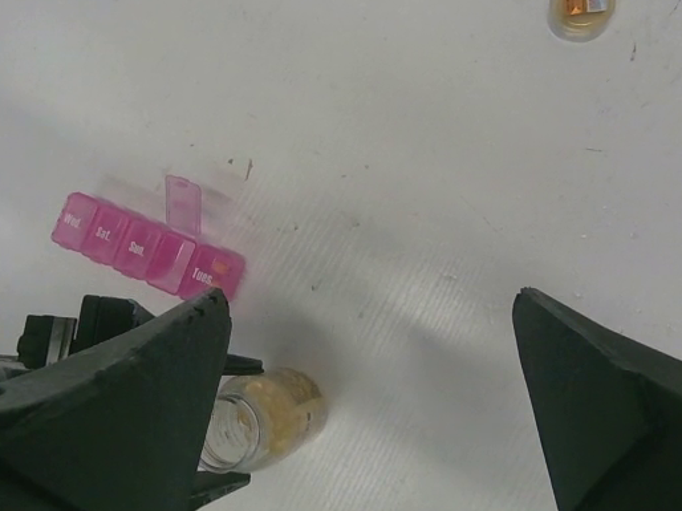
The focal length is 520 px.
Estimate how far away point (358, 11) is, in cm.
36.9
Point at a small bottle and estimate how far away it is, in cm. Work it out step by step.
Position in the image: (271, 412)
Edges: (252, 376), (269, 464)
Size in pixels = sqrt((269 - 252)^2 + (464 - 376)^2) = 90 px
True size: about 4.4 cm
Distance = focal length * true size / size in pixels = 520 * 4.4 / 90 = 25.4 cm
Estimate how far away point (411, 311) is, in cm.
32.4
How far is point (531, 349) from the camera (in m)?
0.132
